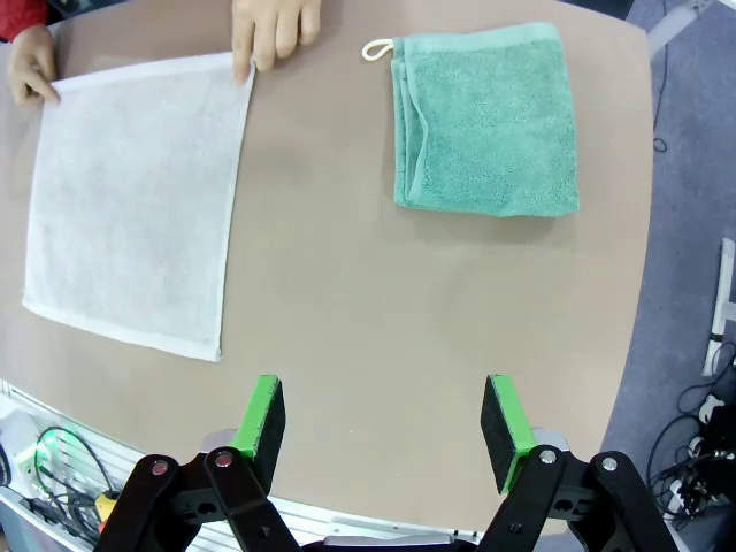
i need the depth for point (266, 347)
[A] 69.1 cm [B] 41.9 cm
[B]
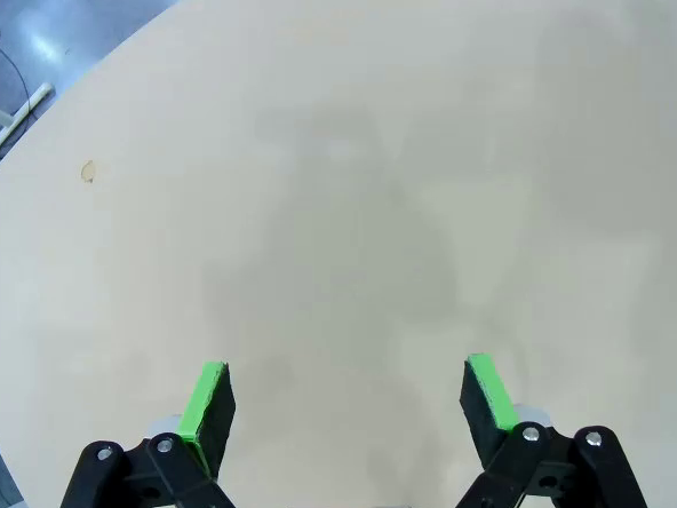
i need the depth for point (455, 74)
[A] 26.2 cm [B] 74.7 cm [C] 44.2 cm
[A]
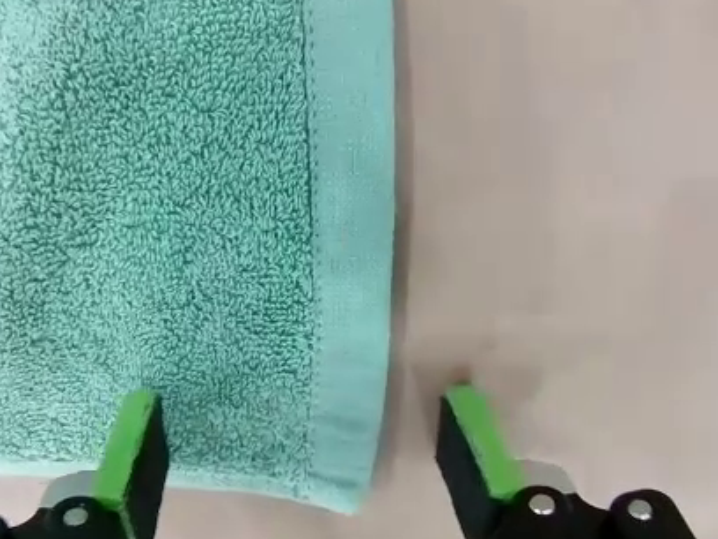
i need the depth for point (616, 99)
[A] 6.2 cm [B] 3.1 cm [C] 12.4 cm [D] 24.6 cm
[C]
